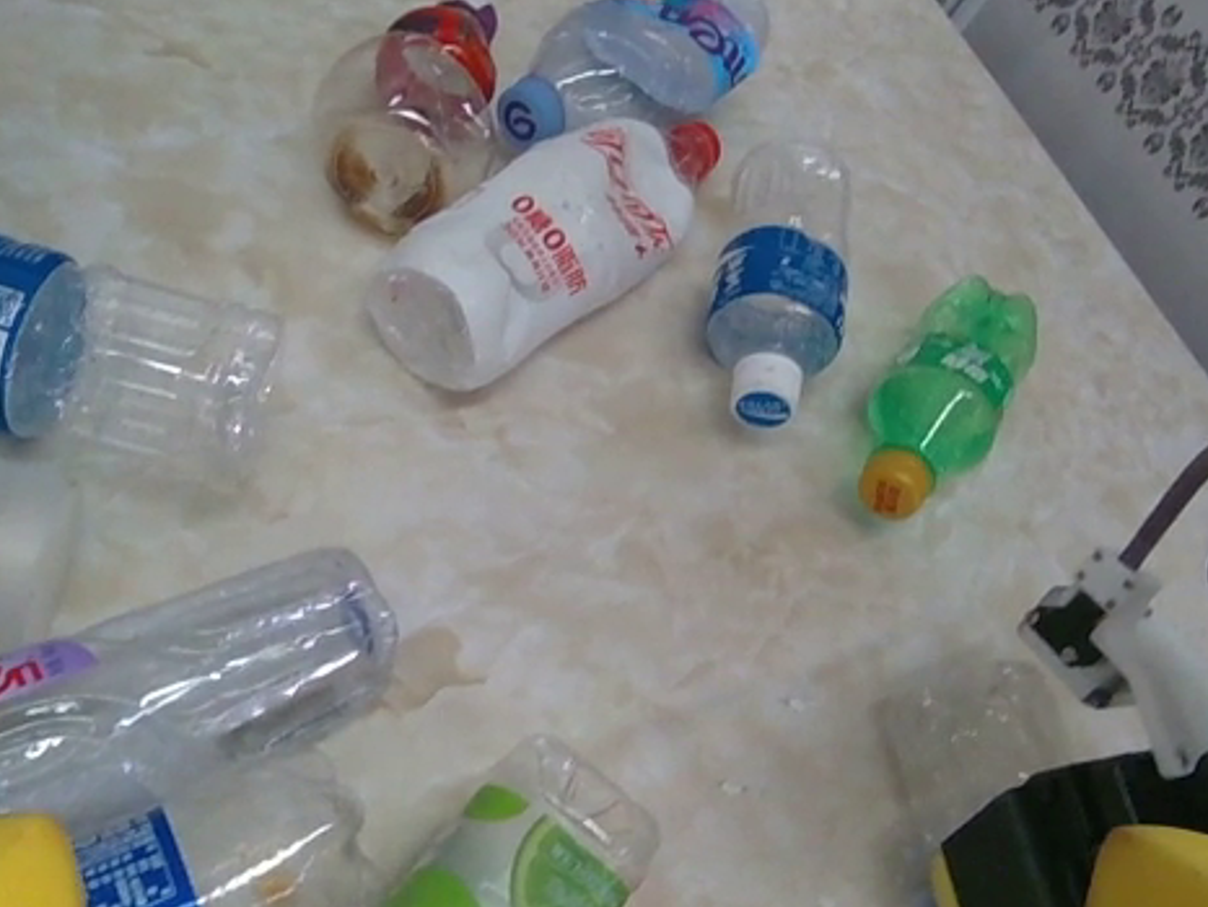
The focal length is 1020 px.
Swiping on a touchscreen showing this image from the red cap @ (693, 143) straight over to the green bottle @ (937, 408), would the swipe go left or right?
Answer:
Right
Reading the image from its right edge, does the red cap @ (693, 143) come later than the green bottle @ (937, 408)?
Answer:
Yes
